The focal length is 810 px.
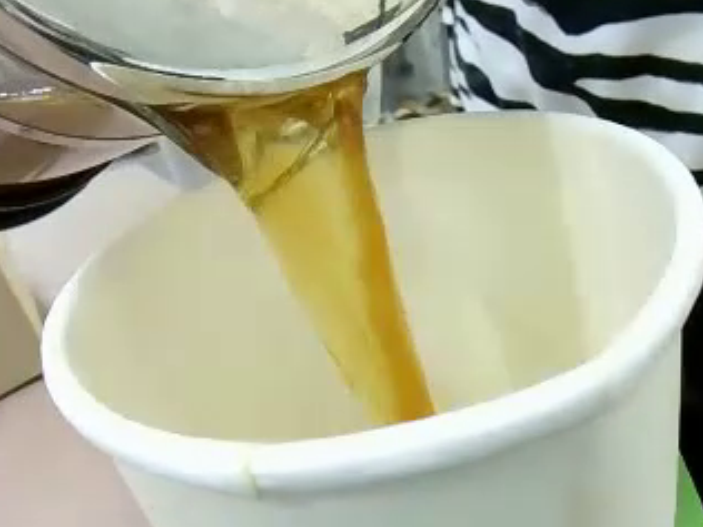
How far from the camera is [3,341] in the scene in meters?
0.47

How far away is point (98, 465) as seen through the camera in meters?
0.39

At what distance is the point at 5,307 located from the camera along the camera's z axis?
18.10 inches

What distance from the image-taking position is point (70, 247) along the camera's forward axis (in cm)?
68.1

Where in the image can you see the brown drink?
(345, 261)

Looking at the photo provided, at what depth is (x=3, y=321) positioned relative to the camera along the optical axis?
46.1 cm
